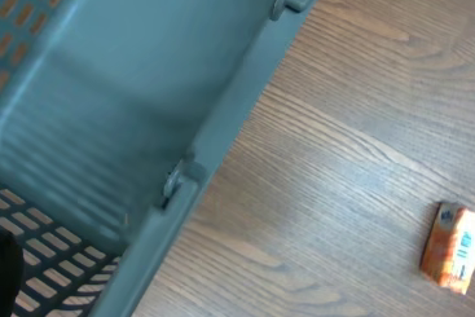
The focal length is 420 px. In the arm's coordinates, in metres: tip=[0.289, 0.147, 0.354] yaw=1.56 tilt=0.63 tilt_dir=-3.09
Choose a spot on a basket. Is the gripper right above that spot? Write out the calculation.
Basket: at (69, 8)
Where the gripper would land: (260, 195)
Offset right in the image: about -0.214 m
Offset up in the image: about 0.206 m
Image right, in the arm's axes = (cos(yaw), sin(yaw)) = (cos(1.56), sin(1.56)) = (0.011, 1.000)
Image up, in the arm's axes = (-sin(yaw), cos(yaw)) = (-1.000, 0.011)
Move = offset right * image right + offset up * image up = -0.214 * (0.011, 1.000) + 0.206 * (-1.000, 0.011) = (-0.208, -0.212) m
Target = tip + move = (0.289, 0.147) + (-0.208, -0.212) = (0.081, -0.065) m
Length of the move = sqrt((-0.208)^2 + (-0.212)^2) = 0.297 m
Lined up (within 0.02 m)? 0.297 >= 0.02, so no
